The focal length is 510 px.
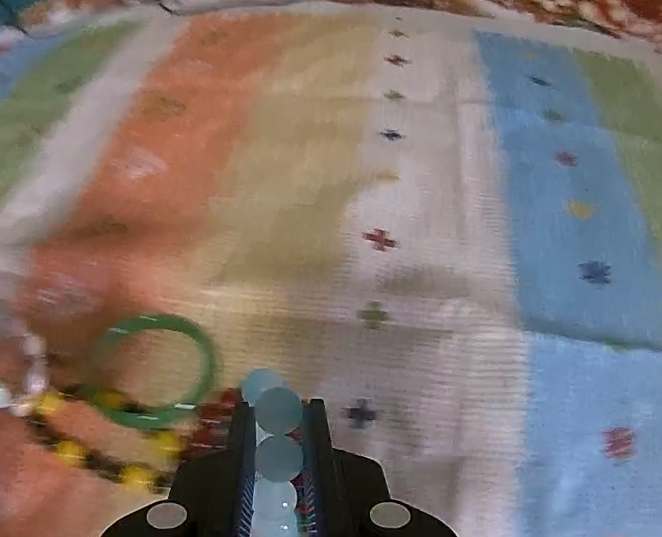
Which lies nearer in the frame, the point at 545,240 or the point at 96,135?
the point at 545,240

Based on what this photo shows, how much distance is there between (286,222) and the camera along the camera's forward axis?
323 millimetres

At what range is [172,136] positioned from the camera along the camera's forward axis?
38.7 centimetres

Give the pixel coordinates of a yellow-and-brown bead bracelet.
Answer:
(107, 437)

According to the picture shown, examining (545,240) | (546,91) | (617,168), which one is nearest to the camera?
(545,240)

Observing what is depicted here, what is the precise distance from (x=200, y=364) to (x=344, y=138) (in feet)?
0.67

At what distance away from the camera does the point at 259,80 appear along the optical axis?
0.43 meters

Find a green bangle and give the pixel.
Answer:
(157,371)

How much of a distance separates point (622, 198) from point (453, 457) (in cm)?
24.6

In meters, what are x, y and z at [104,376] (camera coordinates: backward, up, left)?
(-0.258, -0.060, 0.126)

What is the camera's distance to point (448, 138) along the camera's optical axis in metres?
0.38

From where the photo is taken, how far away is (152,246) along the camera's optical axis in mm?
313

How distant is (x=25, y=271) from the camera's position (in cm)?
29.9

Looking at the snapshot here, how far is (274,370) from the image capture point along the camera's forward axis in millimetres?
260

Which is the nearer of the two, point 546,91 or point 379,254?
point 379,254

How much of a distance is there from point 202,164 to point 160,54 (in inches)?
7.87

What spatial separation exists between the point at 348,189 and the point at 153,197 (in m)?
0.14

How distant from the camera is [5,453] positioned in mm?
221

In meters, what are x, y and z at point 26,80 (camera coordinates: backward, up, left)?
(-0.479, 0.224, 0.342)
